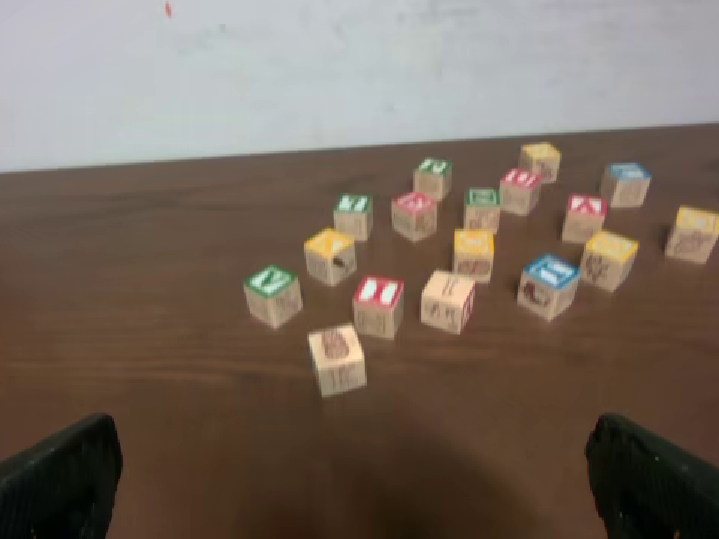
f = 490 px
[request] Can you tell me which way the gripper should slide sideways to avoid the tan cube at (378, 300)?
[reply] left
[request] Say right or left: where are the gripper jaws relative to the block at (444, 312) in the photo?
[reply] left
